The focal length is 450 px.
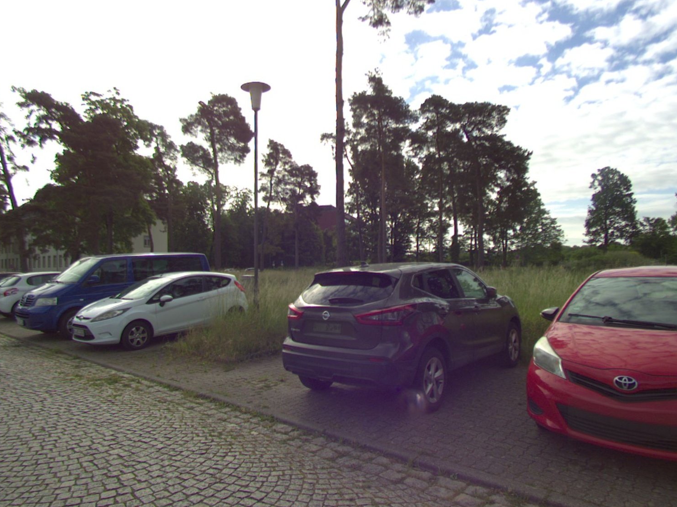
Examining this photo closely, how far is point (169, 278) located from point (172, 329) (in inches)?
44.9

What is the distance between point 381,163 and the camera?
147ft

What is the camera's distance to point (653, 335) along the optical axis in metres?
3.74

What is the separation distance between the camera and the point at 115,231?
43.6 metres

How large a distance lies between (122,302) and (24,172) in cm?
4359

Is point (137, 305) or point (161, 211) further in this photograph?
point (161, 211)

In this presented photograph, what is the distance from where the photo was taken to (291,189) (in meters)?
77.0

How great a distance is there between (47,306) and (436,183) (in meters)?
49.4

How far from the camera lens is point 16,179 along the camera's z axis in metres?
44.0

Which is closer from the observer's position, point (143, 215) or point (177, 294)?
point (177, 294)

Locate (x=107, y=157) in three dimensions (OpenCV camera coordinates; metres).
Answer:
(-17.01, -6.93, 32.90)

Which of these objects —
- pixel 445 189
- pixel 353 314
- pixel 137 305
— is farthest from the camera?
pixel 445 189

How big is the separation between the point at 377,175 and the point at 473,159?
10702 mm

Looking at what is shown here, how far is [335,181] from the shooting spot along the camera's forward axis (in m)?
21.9

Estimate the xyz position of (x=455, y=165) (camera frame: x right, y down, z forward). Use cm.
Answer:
(1274, -934, 4985)

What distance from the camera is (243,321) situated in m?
9.04

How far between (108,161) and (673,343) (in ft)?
115

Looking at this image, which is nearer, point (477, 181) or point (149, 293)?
point (149, 293)

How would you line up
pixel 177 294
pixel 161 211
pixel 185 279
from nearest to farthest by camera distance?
pixel 185 279 < pixel 177 294 < pixel 161 211

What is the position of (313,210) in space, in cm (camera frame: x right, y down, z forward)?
(-381, -622, 6781)

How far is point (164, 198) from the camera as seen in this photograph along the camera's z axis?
7165cm

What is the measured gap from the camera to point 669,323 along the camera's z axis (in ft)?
12.6

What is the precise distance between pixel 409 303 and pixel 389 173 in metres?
48.4
